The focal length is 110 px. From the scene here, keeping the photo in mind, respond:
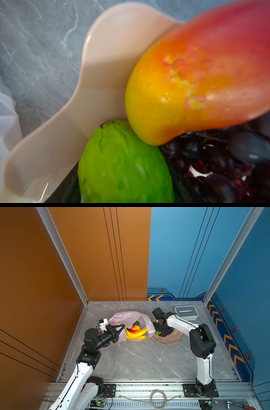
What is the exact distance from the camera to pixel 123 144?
0.071 metres

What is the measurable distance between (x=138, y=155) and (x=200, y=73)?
52mm

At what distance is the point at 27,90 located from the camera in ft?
0.402

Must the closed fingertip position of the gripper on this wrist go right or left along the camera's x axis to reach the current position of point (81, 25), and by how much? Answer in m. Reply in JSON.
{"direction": "left", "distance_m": 0.049}

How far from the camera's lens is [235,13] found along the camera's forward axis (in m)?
0.052

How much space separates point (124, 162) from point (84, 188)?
2.5cm

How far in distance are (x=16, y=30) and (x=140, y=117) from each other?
0.524 feet

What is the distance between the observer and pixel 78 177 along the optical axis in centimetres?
6.7

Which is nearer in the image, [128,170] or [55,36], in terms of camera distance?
[128,170]

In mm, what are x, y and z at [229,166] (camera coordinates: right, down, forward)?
(59, 38, 77)

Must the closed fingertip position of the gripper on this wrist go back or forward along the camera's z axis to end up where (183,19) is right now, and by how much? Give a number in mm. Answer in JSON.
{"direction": "forward", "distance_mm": 19}

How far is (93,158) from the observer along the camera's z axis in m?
0.066

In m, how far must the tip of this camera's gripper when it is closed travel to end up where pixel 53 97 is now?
0.105

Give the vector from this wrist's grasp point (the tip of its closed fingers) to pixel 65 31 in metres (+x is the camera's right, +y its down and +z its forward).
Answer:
(-0.066, -0.117, 0.018)

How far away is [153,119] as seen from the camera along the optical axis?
0.209 feet

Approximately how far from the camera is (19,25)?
0.112 meters

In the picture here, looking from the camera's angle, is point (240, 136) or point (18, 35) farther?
point (18, 35)

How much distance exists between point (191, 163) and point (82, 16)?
0.163m

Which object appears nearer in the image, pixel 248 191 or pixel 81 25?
pixel 248 191

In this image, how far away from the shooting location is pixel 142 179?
0.062 metres

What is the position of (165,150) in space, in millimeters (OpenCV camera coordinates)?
(23, 35, 89)

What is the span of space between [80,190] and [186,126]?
0.218 ft

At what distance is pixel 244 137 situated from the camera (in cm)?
7.0

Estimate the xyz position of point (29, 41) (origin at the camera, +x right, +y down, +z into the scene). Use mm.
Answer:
(-115, -61, 114)

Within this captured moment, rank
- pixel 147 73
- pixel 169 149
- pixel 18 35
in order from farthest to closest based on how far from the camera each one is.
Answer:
pixel 18 35, pixel 169 149, pixel 147 73

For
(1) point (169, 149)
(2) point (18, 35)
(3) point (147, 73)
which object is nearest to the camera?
(3) point (147, 73)
